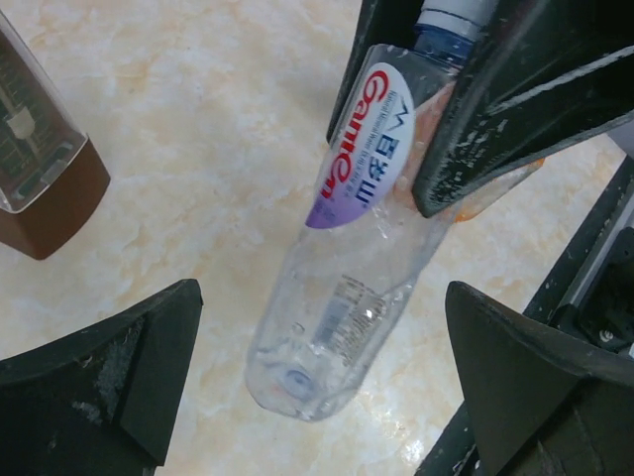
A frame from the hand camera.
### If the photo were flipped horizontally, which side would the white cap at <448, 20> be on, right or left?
left

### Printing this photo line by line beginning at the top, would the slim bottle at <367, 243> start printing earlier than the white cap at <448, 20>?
no

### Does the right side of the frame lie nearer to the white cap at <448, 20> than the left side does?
yes

